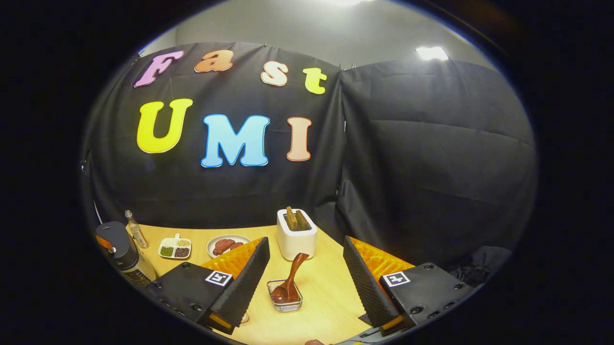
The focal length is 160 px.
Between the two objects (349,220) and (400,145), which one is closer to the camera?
(400,145)

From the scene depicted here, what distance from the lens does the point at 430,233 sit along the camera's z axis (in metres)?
0.569

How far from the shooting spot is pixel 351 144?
105.1 cm

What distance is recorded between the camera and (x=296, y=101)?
88.5 centimetres

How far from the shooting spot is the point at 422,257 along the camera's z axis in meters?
0.570

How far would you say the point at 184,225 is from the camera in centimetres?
58.7

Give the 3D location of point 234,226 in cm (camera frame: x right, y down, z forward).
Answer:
(-41.3, 32.2, 74.6)

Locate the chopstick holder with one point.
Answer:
(285, 295)

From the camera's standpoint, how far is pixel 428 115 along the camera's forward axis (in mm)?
602

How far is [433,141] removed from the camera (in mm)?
592

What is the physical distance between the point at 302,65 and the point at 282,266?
137.3cm

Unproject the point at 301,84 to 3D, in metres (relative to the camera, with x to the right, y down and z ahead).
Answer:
(-0.051, -0.718, 0.888)

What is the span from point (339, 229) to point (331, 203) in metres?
0.219

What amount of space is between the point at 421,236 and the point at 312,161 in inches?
34.01

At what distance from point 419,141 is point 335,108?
0.682 metres

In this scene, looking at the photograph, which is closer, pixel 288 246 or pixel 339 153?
pixel 288 246

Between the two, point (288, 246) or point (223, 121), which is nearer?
point (288, 246)

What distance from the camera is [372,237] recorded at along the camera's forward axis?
0.842 metres
